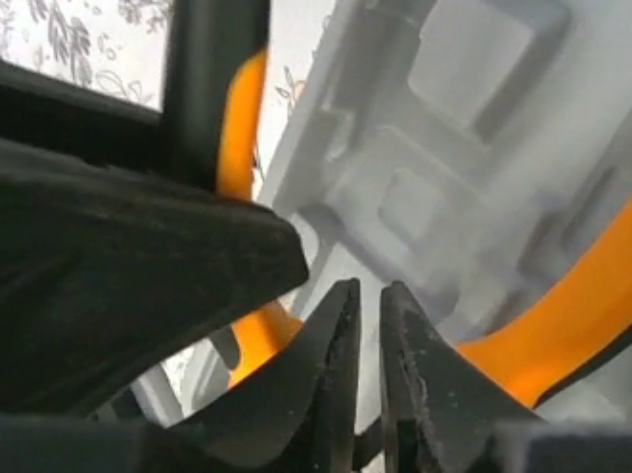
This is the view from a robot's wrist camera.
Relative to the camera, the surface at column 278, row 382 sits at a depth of 9.4 centimetres.
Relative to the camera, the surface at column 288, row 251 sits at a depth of 11.5 centimetres.
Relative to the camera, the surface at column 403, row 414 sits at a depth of 8.4 centimetres.
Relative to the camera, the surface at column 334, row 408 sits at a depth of 8.9 centimetres.
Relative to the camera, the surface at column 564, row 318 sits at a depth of 13.5 centimetres.
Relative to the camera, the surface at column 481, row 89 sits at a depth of 16.4 centimetres.
